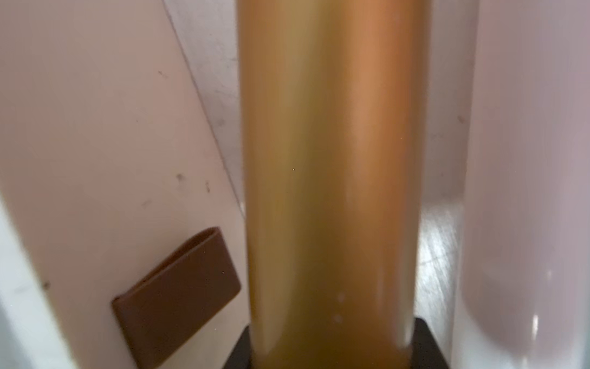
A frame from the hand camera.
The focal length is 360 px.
Input: How far from the camera would you say the surface at (204, 280) is? Answer in mm. Number only.
Output: 115
Input: Could you check which is nearer to the camera, the gold microphone near (330, 93) or the surface at (532, 365)?
Output: gold microphone near (330, 93)
Input: How far is the surface at (121, 289) from me, looking through this camera? Answer in mm. Number only.
Output: 99
Input: Depth to the surface at (488, 62), please. Answer in mm. Number only.
Output: 89
Input: What's the length of the vector from the surface at (488, 62) to the gold microphone near (330, 93)? Answer in mm. Number only.
Output: 59
Input: From where this photo was taken, how far away is the surface at (428, 271)? Answer in mm. Number only.
Output: 134
Input: Work out how far the surface at (47, 144) is from the camera's viewpoint. Answer in mm. Number only.
Output: 88
Input: Give me the range from the camera to the surface at (15, 318). Answer in mm. Number only.
Output: 87
